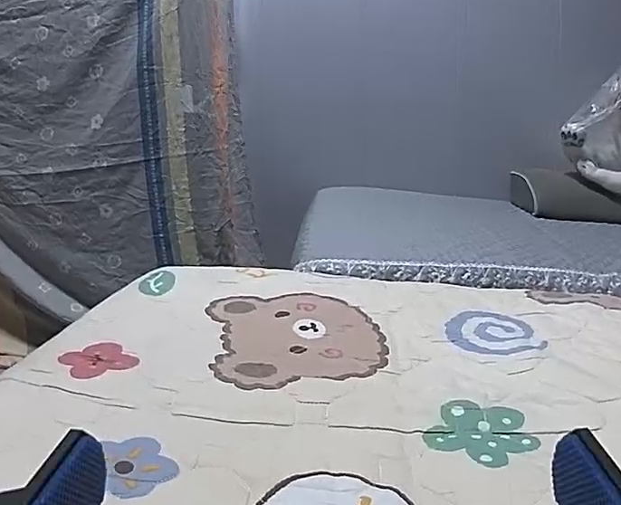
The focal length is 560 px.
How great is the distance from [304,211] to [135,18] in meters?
1.02

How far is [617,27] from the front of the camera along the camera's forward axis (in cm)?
194.9

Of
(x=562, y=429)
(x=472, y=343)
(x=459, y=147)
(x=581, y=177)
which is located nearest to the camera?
(x=562, y=429)

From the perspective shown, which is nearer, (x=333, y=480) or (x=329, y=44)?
(x=333, y=480)

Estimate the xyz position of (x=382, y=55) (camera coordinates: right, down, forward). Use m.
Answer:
(0.271, -0.758, 2.034)

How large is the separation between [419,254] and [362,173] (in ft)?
2.97

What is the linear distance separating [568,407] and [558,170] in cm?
188.1

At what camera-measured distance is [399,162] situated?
2.15 metres

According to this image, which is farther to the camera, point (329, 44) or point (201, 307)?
point (329, 44)

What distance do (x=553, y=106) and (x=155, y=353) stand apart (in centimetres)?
201.3

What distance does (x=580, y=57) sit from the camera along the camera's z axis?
6.536 ft

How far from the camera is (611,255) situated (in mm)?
1418

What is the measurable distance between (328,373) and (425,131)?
1.75 metres

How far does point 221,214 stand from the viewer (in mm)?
1688

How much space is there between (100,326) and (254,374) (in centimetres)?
21.7

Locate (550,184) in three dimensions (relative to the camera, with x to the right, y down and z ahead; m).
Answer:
(0.885, -0.259, 1.915)

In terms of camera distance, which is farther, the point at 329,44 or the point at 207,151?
the point at 329,44

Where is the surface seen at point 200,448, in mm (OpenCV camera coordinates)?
(-84, 147, 397)

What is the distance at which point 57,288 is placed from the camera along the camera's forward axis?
1.71 meters

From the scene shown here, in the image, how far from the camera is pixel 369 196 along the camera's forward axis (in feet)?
6.61

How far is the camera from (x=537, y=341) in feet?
1.85

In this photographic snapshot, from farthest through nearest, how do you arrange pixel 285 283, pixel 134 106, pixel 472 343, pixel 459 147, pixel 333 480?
pixel 459 147 > pixel 134 106 > pixel 285 283 > pixel 472 343 > pixel 333 480

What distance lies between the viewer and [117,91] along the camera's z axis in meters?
1.57
